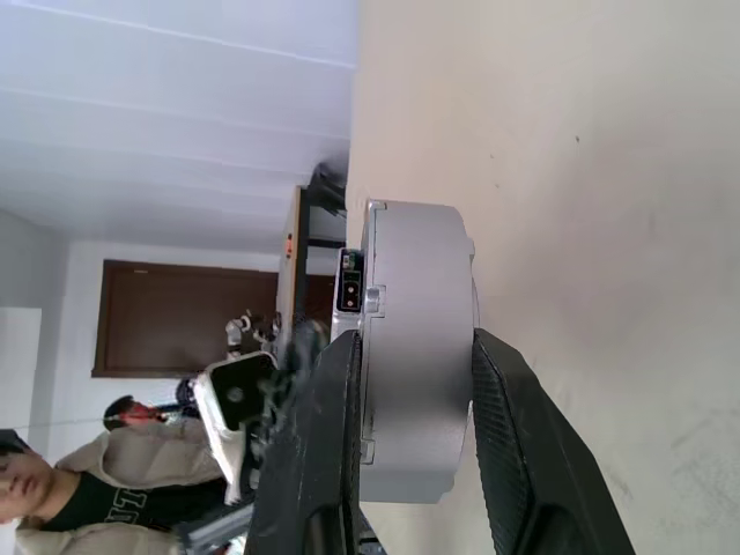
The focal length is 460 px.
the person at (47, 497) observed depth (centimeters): 108.1
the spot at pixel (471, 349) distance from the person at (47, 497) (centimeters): 135.9
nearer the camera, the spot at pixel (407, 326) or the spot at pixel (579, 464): spot at pixel (579, 464)
